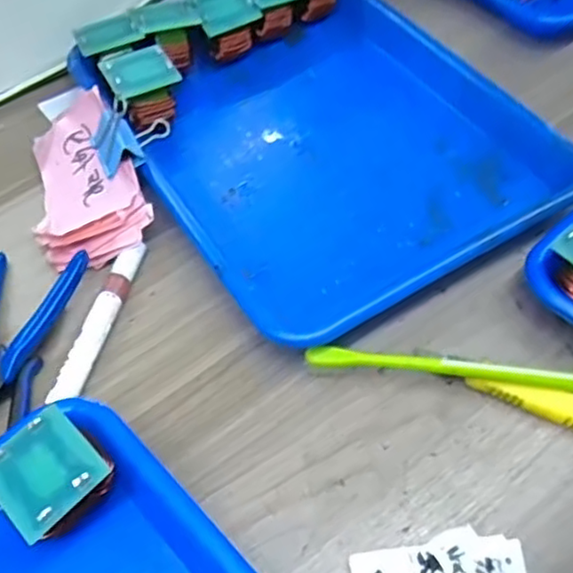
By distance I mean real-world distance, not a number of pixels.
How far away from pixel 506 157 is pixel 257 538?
0.31m

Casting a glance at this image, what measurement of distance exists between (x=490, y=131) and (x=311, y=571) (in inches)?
12.97

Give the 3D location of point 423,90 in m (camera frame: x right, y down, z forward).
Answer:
(0.105, -0.152, 0.513)

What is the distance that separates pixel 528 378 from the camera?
13.66 inches

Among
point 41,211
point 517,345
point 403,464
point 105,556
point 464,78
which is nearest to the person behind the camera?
point 105,556

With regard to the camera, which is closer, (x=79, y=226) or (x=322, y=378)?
(x=322, y=378)

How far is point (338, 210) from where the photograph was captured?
0.45m

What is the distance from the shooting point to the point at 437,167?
47.0 centimetres

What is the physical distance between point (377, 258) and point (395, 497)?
0.15 m

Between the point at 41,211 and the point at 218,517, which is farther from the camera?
the point at 41,211

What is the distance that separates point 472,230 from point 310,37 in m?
0.25

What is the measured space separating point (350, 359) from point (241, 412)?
0.219 feet

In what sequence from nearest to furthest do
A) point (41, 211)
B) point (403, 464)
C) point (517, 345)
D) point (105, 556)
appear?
point (105, 556) → point (403, 464) → point (517, 345) → point (41, 211)

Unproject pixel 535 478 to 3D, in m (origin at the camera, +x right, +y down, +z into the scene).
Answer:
(0.125, 0.097, 0.335)

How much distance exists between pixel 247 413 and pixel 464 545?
12.5 centimetres

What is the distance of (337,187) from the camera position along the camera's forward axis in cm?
46.6

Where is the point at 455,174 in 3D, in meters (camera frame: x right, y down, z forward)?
(0.117, -0.078, 0.462)

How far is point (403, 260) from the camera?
1.347 ft

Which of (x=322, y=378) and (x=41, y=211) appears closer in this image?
(x=322, y=378)

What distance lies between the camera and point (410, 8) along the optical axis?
2.149ft

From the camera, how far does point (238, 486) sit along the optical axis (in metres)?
0.33

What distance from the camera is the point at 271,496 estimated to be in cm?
33.0

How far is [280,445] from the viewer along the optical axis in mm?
344
